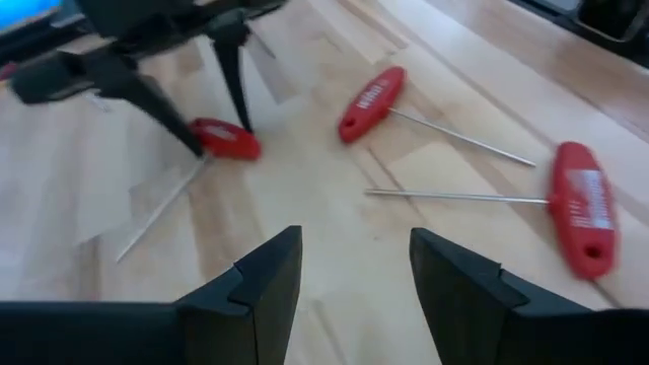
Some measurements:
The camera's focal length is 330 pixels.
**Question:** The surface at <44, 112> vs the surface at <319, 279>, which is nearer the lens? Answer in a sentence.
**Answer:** The surface at <44, 112> and the surface at <319, 279> differ in depth, and the closer of them is the surface at <319, 279>.

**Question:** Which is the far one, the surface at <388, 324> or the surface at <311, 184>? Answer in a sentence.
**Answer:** Seen from the camera, of the surface at <388, 324> and the surface at <311, 184> the further one is the surface at <311, 184>.

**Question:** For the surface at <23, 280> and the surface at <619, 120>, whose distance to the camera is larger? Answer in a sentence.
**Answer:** Comparing the surface at <619, 120> and the surface at <23, 280>, the more distant object is the surface at <23, 280>.

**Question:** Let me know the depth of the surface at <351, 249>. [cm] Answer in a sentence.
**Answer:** The depth of the surface at <351, 249> is 18.8 centimetres.

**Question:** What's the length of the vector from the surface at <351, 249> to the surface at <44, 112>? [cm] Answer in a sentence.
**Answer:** The segment joining the surface at <351, 249> and the surface at <44, 112> has a length of 38.5 centimetres.

